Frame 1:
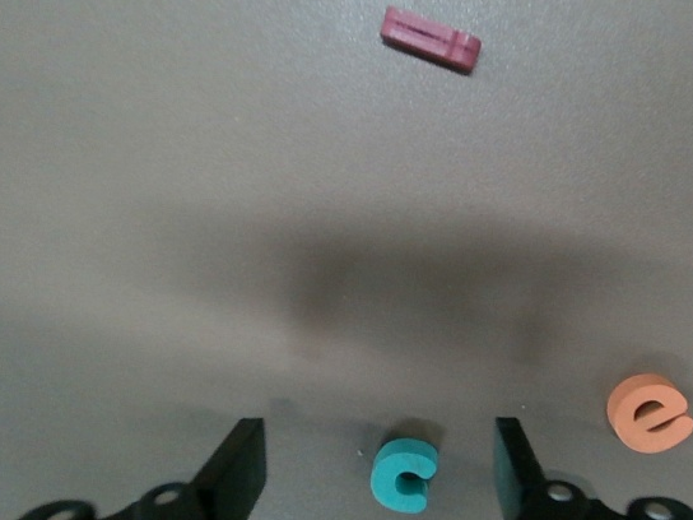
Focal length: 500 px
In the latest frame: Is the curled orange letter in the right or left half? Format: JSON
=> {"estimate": "right"}
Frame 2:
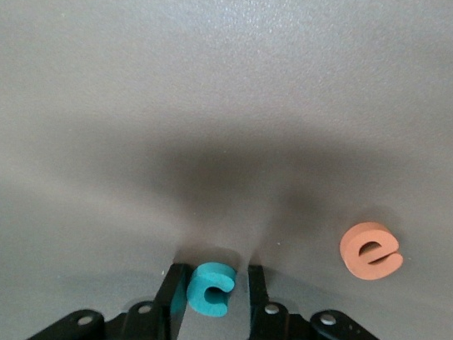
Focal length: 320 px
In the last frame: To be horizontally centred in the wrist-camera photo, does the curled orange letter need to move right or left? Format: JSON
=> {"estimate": "left"}
